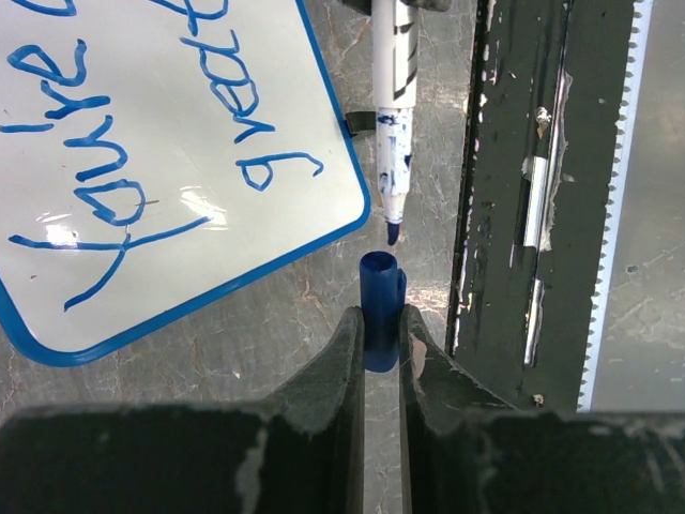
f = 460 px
<question>The blue cap located at (381, 289) — depth in cm? Number only.</question>
<answer>13.0</answer>
<question>At what distance from the camera does the spot at pixel (73, 24) appear in cm? Number only.</question>
<answer>20.8</answer>
<question>Depth estimate for the marker located at (393, 129), please. Give it in cm. Number only.</question>
<answer>10.5</answer>
<question>Can you tell me whether the spot at pixel (44, 45) or the spot at pixel (254, 319) is closer to the camera?</question>
<answer>spot at pixel (44, 45)</answer>
<question>How far away from the viewer does the spot at pixel (156, 168) sit in cm? Number only.</question>
<answer>22.4</answer>
